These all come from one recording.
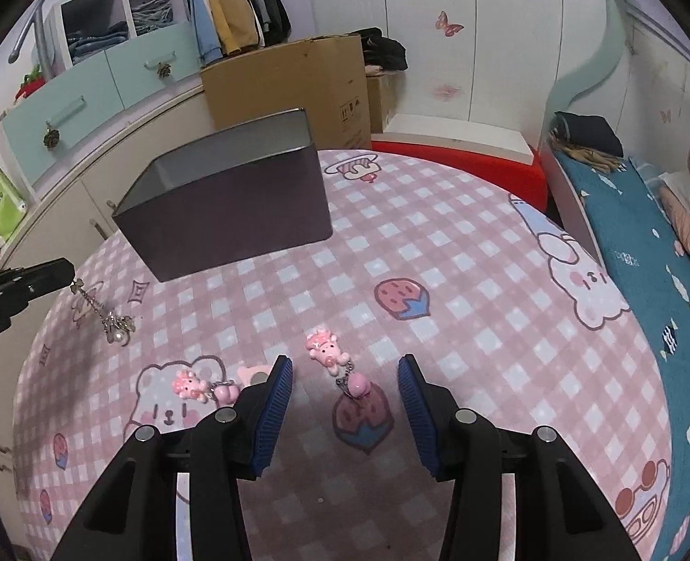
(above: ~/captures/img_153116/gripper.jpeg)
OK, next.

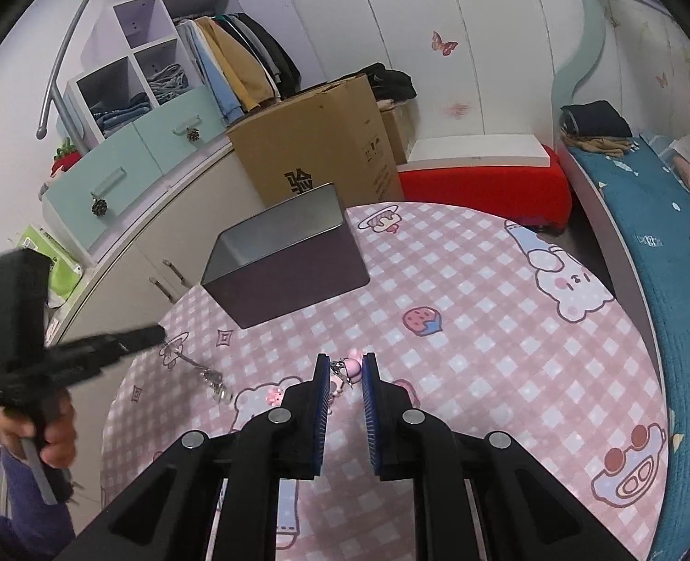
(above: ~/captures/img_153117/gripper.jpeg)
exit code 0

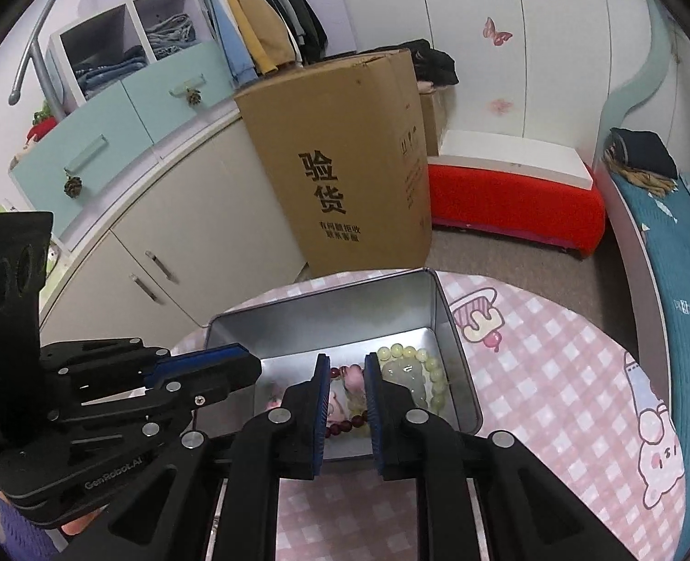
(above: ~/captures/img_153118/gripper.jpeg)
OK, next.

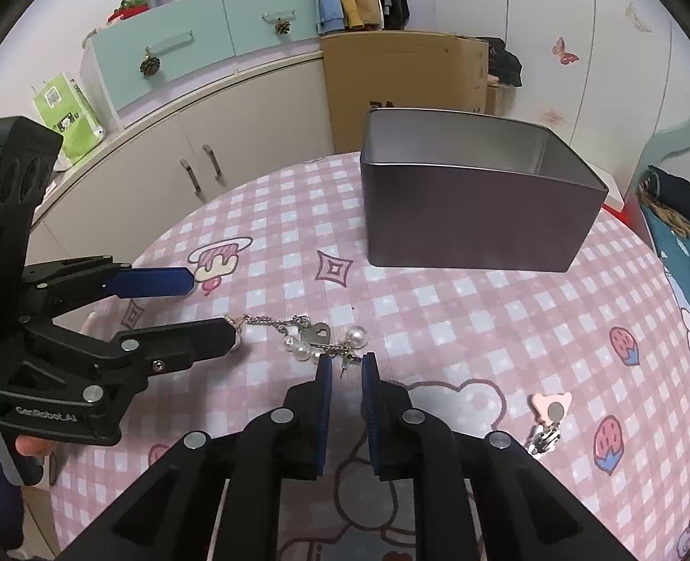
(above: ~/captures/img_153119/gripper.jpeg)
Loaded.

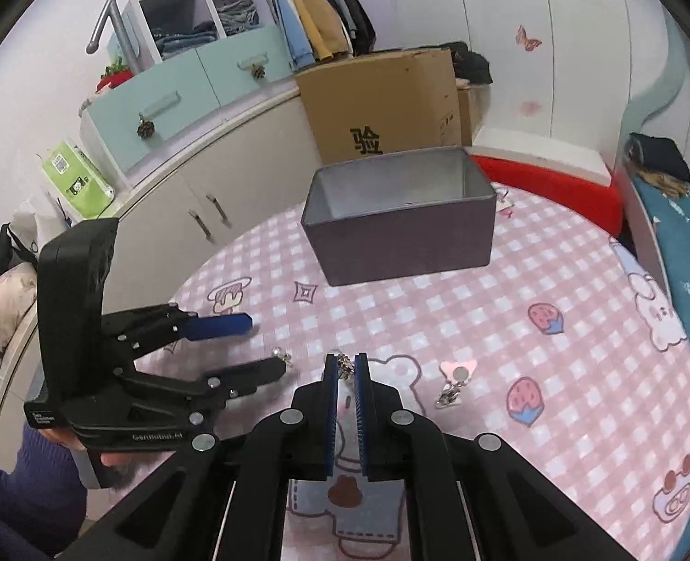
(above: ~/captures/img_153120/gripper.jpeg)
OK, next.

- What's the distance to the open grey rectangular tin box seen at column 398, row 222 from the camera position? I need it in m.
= 0.192
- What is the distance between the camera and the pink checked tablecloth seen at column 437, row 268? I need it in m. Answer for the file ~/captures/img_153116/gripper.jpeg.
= 0.163
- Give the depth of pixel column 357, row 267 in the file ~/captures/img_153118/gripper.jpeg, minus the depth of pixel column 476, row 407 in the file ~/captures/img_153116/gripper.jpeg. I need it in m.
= 0.948
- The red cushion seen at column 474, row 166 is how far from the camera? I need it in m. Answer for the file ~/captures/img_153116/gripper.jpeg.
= 0.980
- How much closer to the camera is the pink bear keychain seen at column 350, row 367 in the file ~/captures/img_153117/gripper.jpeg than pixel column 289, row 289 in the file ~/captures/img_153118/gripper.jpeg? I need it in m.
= 0.135
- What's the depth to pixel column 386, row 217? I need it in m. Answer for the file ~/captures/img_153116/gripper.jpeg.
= 0.198
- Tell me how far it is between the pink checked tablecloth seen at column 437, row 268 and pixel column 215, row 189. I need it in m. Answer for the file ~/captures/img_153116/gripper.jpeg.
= 0.138
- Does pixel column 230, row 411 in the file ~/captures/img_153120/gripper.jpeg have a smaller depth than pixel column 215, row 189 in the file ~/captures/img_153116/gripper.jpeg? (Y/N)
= N.
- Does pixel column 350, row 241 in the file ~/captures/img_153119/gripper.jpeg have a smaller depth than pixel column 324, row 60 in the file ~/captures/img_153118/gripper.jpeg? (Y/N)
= Y.
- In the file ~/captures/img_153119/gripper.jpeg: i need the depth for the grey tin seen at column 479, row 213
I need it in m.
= 0.130
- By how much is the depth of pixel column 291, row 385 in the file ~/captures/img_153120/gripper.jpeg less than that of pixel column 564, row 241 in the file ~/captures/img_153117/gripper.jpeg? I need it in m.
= 0.825
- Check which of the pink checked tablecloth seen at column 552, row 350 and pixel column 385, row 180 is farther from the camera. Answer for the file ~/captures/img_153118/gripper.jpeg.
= pixel column 385, row 180
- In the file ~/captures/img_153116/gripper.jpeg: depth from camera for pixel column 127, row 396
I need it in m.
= 0.129
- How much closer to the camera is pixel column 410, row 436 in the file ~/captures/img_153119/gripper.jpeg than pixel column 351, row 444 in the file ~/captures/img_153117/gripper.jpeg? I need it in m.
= 0.092
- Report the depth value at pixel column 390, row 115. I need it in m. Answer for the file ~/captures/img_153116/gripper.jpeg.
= 1.126
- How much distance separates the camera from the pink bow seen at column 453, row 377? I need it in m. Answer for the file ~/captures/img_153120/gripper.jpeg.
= 0.162
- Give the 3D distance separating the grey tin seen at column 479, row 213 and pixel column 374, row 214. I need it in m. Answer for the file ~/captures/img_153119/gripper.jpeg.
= 0.054
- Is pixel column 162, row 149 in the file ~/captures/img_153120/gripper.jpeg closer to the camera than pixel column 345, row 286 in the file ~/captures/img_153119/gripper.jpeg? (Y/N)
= N.
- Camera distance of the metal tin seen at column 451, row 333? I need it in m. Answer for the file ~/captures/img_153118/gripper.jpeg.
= 0.130
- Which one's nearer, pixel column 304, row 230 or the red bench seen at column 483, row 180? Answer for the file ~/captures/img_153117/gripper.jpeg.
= pixel column 304, row 230
